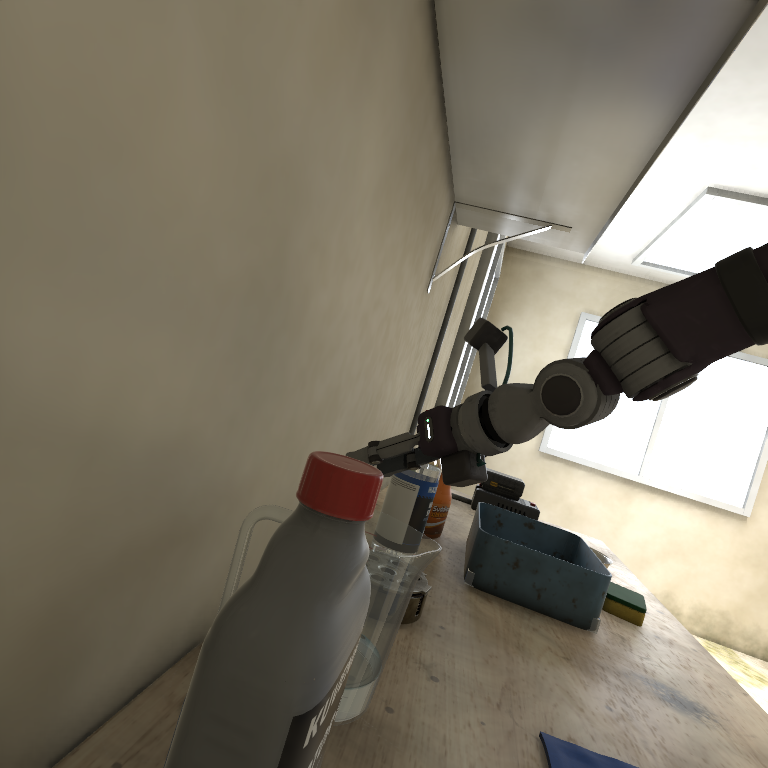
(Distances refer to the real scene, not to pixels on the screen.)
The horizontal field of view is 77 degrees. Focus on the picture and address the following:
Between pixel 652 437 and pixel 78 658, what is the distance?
4.229m

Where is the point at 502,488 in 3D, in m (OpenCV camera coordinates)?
(0.331, 0.292, 1.341)

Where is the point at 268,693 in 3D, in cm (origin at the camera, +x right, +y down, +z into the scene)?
(-4.3, 11.6, 18.0)

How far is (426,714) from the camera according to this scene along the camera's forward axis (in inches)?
16.73

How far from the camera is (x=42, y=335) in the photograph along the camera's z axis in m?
0.196

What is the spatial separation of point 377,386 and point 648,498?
3775 millimetres

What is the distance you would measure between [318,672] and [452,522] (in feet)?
3.239

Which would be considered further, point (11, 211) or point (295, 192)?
point (295, 192)

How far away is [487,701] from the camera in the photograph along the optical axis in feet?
1.548

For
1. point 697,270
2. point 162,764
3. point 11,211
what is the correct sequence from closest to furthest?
point 11,211, point 162,764, point 697,270

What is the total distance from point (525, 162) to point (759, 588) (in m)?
4.332

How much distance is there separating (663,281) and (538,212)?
3.539 metres

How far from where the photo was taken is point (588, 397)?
0.275m

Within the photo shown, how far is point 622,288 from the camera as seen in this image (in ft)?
12.961

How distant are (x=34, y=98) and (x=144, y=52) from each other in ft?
0.190

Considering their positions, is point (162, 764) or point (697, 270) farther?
point (697, 270)

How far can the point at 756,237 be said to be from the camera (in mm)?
2757

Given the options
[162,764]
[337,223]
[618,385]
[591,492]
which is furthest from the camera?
[591,492]

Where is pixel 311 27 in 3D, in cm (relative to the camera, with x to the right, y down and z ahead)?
(-4.8, -23.5, 31.6)

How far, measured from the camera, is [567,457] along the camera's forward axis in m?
3.921

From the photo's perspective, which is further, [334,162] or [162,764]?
[334,162]

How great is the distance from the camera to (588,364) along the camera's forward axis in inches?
10.91

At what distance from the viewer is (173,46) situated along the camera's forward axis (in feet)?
0.708
